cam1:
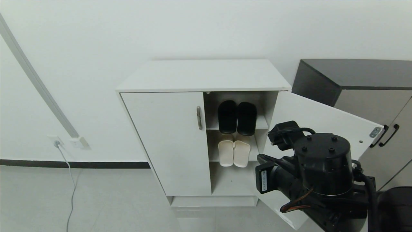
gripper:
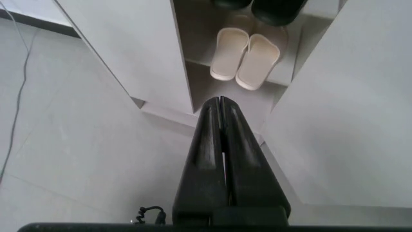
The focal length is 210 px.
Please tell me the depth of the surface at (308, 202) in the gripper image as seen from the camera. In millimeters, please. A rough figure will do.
726 millimetres.
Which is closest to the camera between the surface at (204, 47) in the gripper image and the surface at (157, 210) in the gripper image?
The surface at (204, 47) in the gripper image.
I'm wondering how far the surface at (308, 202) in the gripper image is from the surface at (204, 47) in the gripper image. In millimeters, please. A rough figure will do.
627 millimetres.
